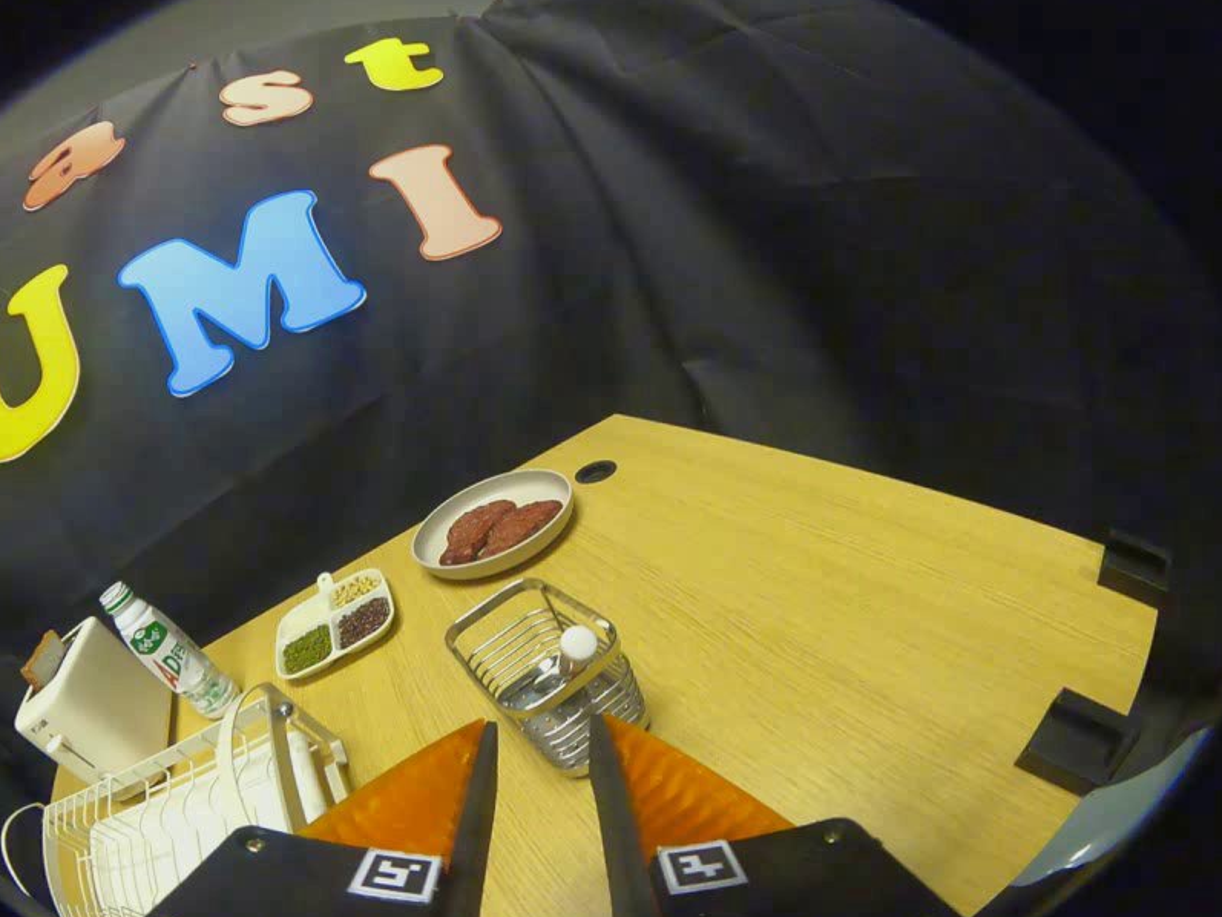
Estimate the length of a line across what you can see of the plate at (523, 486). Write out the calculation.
Real size ≈ 20.6 cm
Edge pixels: (418, 563), (570, 487)
Size in the image = √((570 - 418)² + (563 - 487)²) = 170 px
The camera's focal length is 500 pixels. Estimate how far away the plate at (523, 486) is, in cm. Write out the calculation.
Depth = focal length · real size / size in the image = 500 · 20.6 / 170 = 60.6 cm
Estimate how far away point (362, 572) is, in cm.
60.3
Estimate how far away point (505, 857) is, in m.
0.229
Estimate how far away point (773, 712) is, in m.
0.249
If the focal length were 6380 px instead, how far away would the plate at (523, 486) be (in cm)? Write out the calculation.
Depth = focal length · real size / size in the image = 6380 · 20.6 / 170 = 773.1 cm
